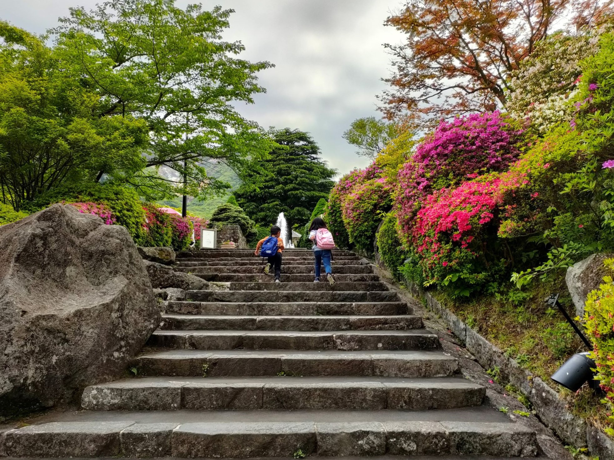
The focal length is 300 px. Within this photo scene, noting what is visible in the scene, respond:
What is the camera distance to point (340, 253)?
9281 millimetres

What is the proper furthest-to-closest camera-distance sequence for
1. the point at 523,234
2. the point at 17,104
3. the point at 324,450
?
the point at 17,104 > the point at 523,234 > the point at 324,450

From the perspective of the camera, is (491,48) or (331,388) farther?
(491,48)

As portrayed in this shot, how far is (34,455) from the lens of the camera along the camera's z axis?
2447 millimetres

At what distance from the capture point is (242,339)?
3938mm

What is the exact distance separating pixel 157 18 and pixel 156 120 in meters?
2.59

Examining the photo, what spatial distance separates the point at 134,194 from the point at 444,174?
7220mm

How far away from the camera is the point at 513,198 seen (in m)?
3.65

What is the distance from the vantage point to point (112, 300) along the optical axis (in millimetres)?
3283

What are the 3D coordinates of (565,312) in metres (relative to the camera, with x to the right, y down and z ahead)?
(2.22, 0.71, 2.58)

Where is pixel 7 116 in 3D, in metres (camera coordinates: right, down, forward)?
(-5.17, -1.96, 5.17)

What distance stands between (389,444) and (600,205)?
290cm

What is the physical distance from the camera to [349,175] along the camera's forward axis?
10.1 m

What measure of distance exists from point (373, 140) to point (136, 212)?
1580 centimetres

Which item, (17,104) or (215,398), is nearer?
(215,398)

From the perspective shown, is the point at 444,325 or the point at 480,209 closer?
the point at 480,209

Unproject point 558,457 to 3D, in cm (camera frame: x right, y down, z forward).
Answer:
(199, 180, 237)

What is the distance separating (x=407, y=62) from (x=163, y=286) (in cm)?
971

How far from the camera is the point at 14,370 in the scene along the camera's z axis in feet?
8.63

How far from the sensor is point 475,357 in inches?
147

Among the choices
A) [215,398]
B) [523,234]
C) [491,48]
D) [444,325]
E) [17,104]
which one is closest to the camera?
[215,398]

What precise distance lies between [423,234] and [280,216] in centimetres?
2291

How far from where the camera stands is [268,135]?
10625 millimetres
